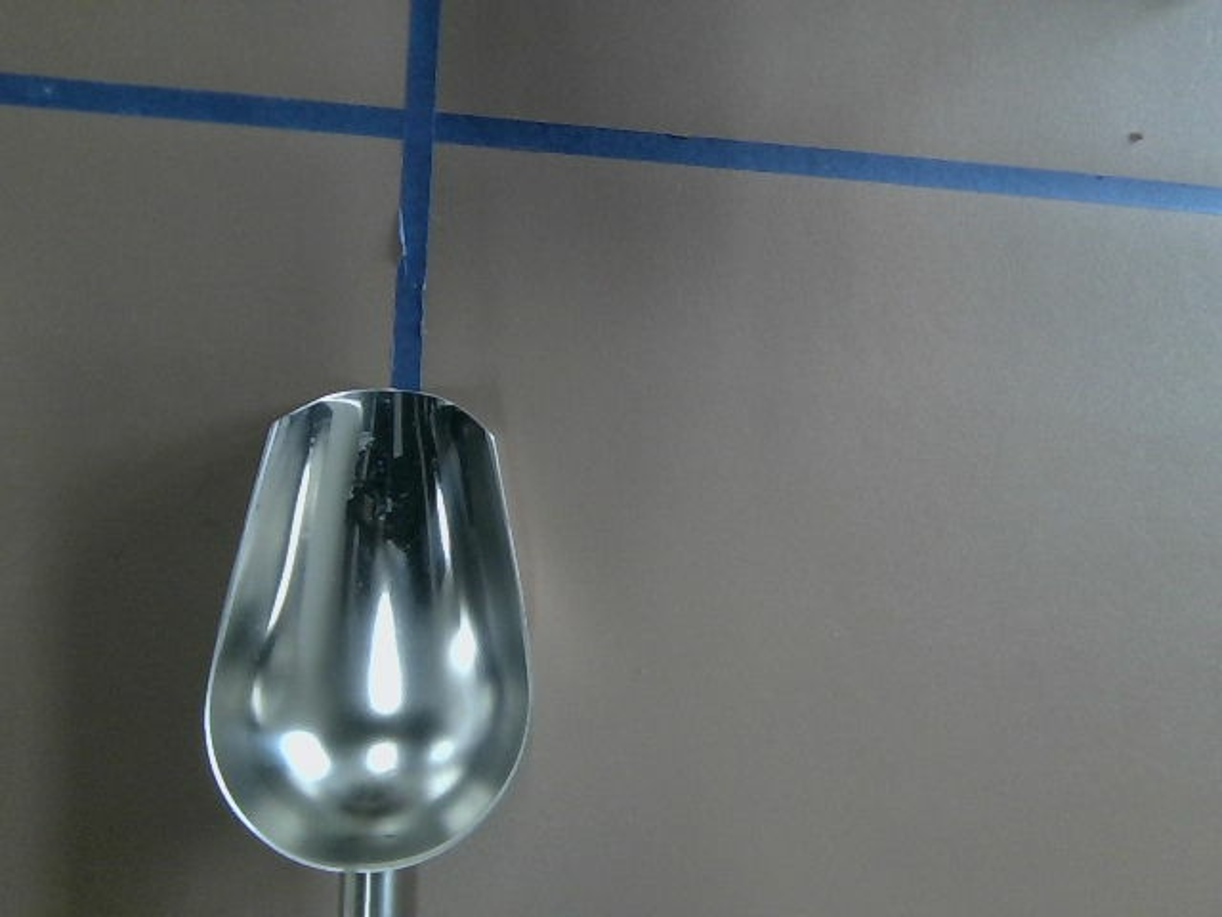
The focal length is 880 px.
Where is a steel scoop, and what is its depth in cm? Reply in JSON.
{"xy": [373, 610], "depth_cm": 28.3}
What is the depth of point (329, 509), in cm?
28.4
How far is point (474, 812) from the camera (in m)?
0.28
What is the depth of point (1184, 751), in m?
0.34
